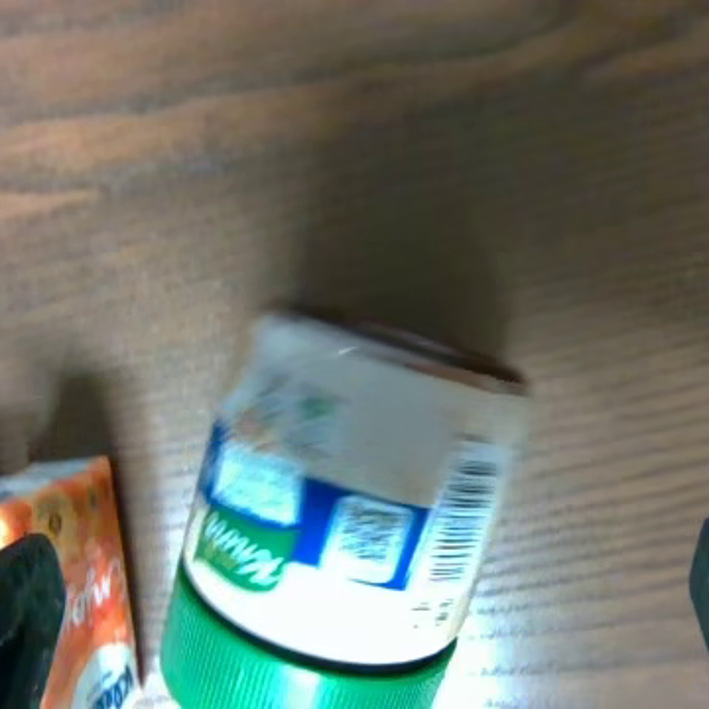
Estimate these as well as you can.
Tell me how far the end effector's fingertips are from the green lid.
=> ~42 mm.
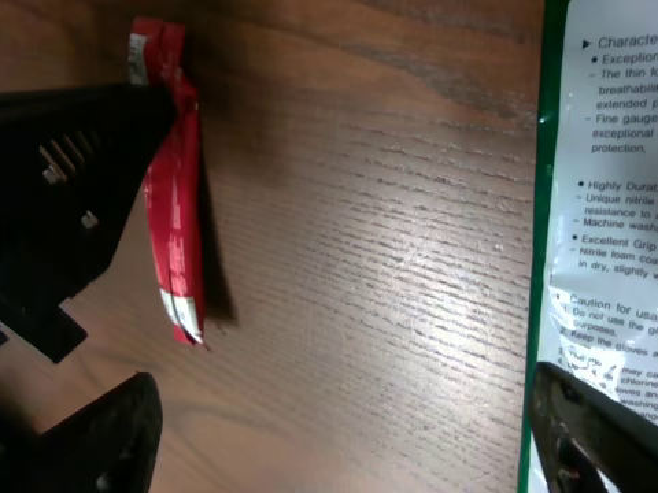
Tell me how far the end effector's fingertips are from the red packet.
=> ~163 mm.
